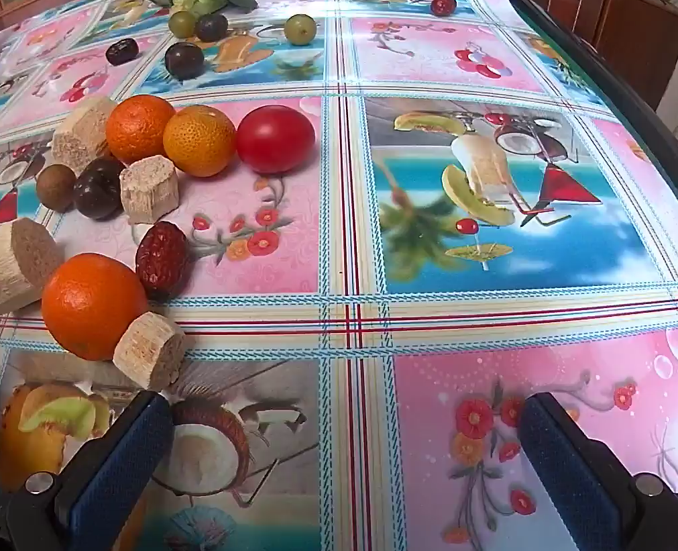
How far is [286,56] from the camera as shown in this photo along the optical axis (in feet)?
0.821

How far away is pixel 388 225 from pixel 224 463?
0.102m

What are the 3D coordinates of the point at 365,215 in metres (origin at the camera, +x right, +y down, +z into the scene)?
(0.010, -0.023, 0.158)

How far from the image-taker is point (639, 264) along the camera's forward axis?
0.472 feet

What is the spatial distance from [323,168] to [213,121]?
52 millimetres

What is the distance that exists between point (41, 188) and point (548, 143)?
0.828 feet

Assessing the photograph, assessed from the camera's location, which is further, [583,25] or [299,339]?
[583,25]

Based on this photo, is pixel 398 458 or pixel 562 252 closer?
pixel 398 458

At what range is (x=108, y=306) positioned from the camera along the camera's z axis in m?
0.103

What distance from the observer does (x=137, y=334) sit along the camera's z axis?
0.104m

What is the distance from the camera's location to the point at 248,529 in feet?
0.301

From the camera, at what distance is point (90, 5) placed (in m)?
0.377

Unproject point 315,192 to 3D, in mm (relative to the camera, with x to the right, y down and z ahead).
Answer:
(-10, -34, 167)

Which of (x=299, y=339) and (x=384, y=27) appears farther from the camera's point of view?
(x=384, y=27)

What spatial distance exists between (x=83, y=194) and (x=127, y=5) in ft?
1.272

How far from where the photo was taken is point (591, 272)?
5.55 inches

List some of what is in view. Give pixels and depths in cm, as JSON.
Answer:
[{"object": "red date", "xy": [163, 259], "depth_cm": 12.9}, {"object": "red tomato", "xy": [275, 139], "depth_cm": 15.7}]

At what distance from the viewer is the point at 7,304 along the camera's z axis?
115 mm
